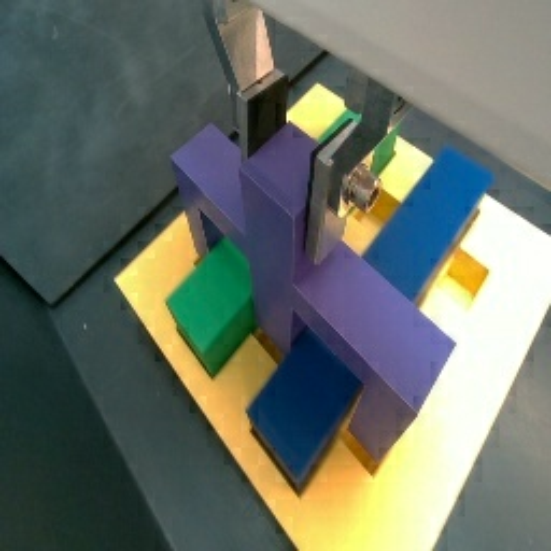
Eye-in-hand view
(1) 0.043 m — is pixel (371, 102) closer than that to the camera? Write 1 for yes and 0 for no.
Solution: 0
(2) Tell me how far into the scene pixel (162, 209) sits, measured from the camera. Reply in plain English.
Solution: From the lens, pixel (162, 209) is about 34.6 cm away.
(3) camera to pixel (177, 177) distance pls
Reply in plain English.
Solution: Pixel (177, 177) appears at a camera distance of 19.8 cm.
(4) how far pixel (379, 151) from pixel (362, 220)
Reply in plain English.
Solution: Pixel (379, 151) and pixel (362, 220) sit about 4.7 cm from each other.
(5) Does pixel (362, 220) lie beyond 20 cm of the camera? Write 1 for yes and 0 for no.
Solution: 1
